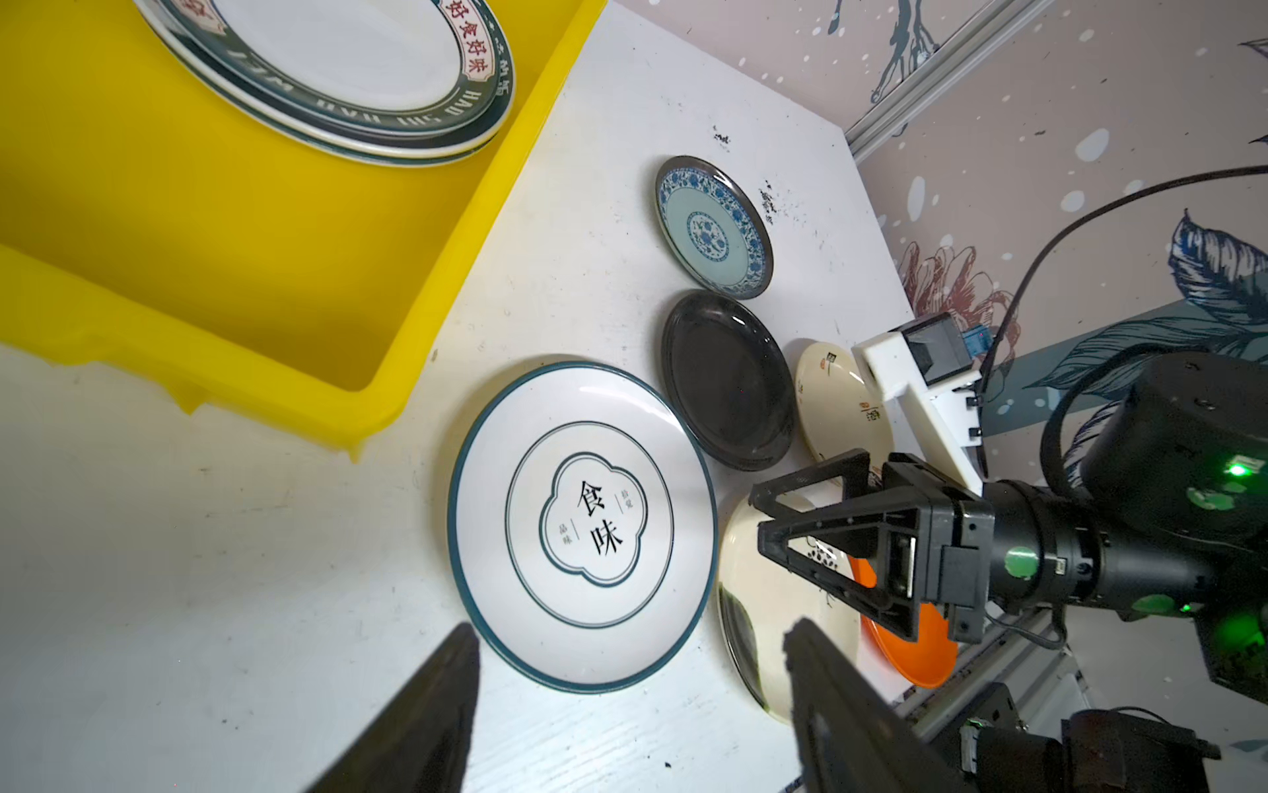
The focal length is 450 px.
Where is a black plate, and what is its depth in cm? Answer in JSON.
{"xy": [728, 381], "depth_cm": 39.3}
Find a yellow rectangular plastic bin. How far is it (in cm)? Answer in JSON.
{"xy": [213, 257], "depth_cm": 22.2}
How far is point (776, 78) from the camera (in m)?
0.67
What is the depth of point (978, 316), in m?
0.65
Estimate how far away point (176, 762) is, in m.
0.17
